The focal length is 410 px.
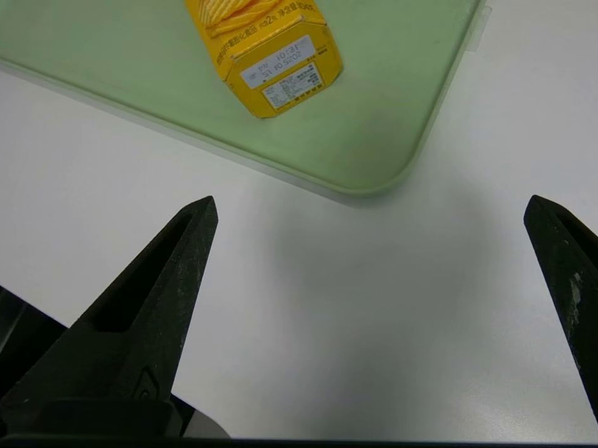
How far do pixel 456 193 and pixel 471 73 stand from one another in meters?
0.07

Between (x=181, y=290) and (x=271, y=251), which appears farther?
(x=271, y=251)

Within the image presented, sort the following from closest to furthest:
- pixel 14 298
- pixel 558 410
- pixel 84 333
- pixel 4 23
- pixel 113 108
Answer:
pixel 84 333 → pixel 558 410 → pixel 113 108 → pixel 4 23 → pixel 14 298

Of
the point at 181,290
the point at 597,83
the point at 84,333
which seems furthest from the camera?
the point at 597,83

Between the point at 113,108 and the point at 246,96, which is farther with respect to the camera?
the point at 113,108

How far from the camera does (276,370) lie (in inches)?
8.85

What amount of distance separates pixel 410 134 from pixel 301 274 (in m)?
0.10

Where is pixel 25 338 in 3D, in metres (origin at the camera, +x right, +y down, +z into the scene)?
(-0.273, 0.115, 0.426)

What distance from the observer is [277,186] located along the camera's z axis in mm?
247

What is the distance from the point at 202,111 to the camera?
0.27 m

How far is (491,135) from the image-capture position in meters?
0.21

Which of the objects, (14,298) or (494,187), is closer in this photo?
(494,187)

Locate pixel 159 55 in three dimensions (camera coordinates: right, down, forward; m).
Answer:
(-0.097, -0.118, 0.293)

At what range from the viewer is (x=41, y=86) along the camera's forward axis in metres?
0.33

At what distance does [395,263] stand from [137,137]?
19.5cm

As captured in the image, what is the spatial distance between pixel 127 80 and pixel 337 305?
21.8 cm

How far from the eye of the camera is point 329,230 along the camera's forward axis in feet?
0.76

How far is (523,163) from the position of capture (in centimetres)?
20.6

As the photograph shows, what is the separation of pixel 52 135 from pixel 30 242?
79 millimetres

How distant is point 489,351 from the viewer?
19.3 cm

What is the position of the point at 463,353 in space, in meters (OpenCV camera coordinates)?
(0.083, 0.065, 0.197)

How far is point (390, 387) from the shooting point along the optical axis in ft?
0.67

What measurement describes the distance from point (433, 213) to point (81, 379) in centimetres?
18.7
